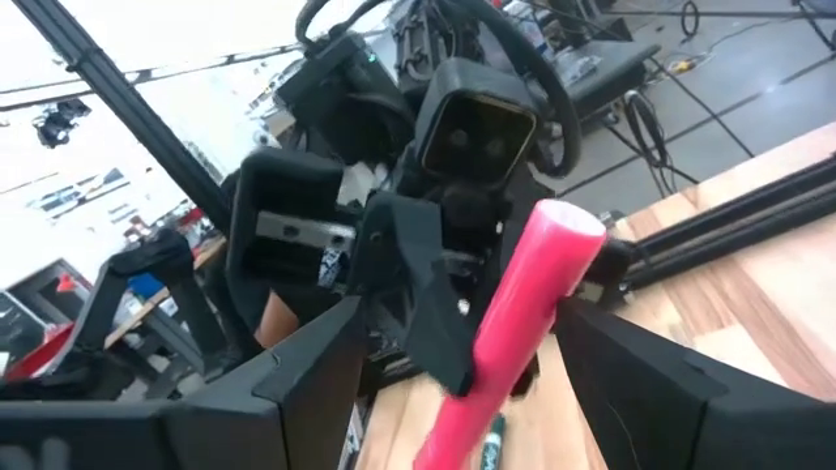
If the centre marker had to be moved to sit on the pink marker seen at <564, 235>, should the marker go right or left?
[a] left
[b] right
b
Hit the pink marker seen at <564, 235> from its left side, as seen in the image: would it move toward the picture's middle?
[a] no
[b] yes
a
